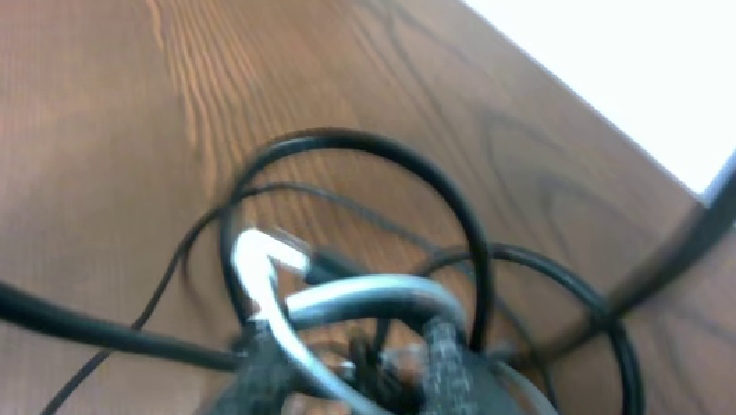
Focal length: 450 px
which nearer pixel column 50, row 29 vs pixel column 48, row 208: pixel column 48, row 208
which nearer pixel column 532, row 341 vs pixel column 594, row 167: pixel column 532, row 341
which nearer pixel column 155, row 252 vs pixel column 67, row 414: pixel column 67, row 414
